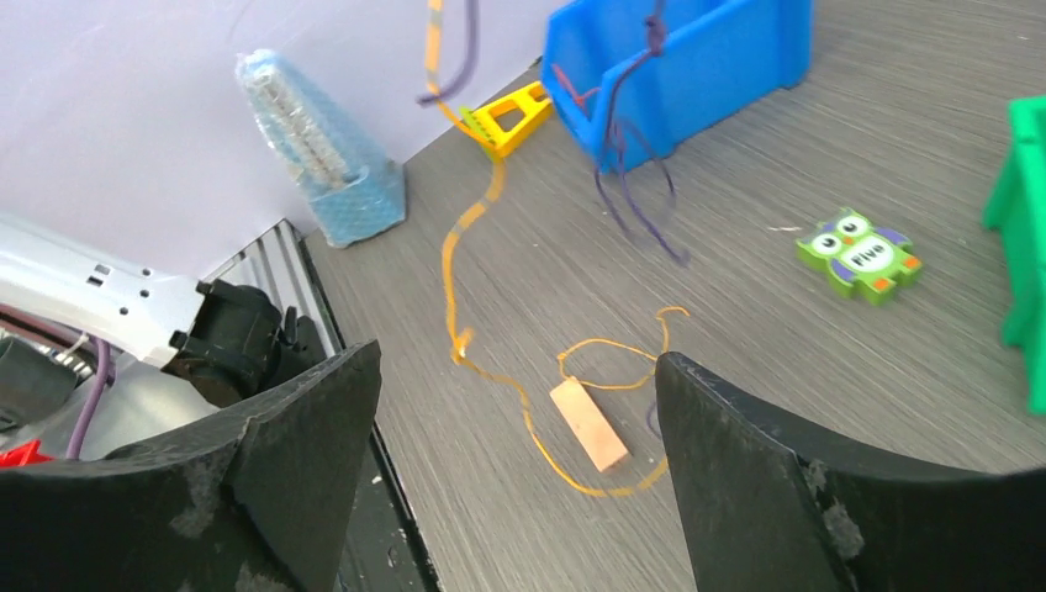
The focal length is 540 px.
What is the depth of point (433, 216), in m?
0.614
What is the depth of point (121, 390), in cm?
66.5
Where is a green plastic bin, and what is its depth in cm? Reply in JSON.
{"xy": [1014, 210], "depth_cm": 32.7}
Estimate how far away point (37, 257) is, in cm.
35.5
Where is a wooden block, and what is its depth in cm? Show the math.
Pixel: (597, 437)
Edges: (562, 384), (615, 463)
Size in the image = √((615 − 562)² + (463 − 384)²) = 95 px
Real size ≈ 7.2 cm
Distance from the camera = focal length × real size / size in the image = 540 × 7.2 / 95 = 40.9 cm
